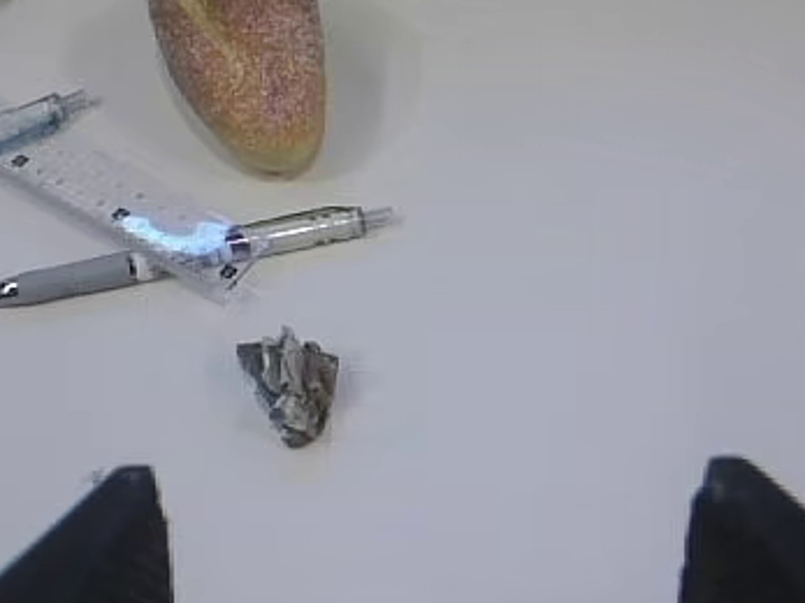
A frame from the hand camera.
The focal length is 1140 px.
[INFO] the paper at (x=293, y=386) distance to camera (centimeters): 36
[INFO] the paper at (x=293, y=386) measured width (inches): 1
